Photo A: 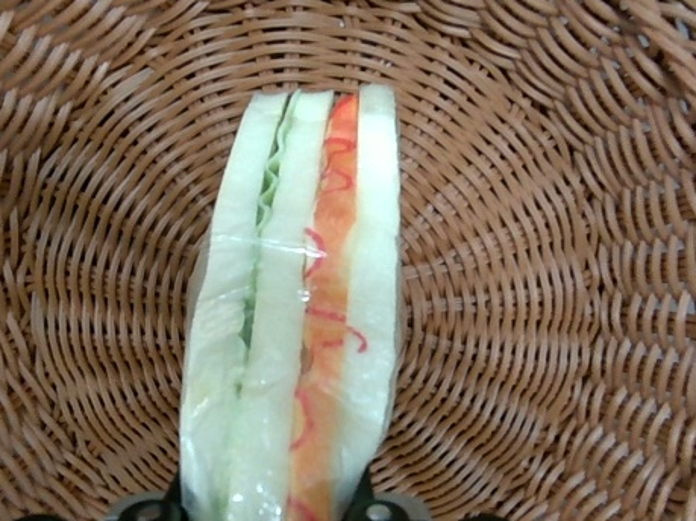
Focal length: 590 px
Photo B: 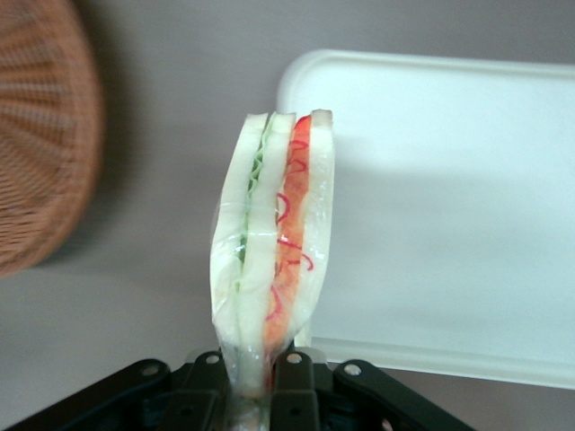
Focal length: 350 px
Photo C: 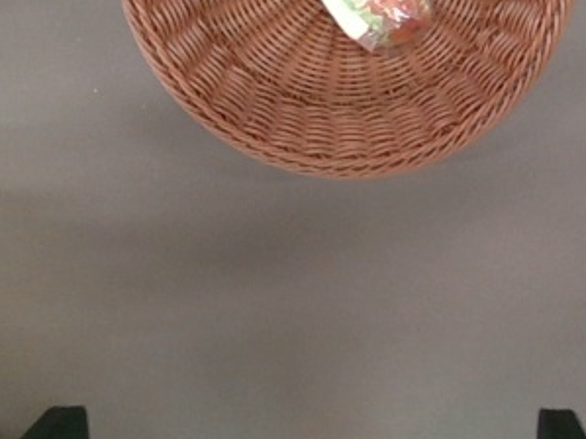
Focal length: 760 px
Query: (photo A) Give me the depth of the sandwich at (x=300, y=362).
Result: 5.3 inches
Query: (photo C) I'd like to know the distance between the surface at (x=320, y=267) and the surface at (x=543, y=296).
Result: 7.3 inches
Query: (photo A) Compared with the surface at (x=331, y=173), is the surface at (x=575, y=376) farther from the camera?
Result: yes
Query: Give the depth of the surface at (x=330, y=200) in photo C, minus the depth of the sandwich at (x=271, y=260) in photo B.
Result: 18.2 inches
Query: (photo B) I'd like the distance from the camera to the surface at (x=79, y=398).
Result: 3.8 inches
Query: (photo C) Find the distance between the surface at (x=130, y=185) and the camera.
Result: 23.6 inches
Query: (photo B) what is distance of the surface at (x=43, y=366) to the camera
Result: 14.9 inches
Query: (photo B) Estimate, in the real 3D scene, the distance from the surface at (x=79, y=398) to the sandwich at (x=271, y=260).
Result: 2.8 inches
